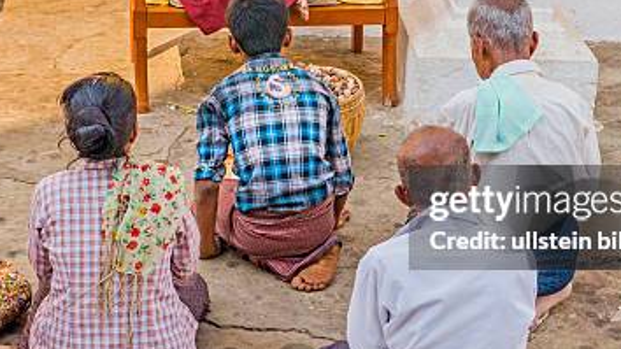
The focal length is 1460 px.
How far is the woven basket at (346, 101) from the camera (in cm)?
564.5
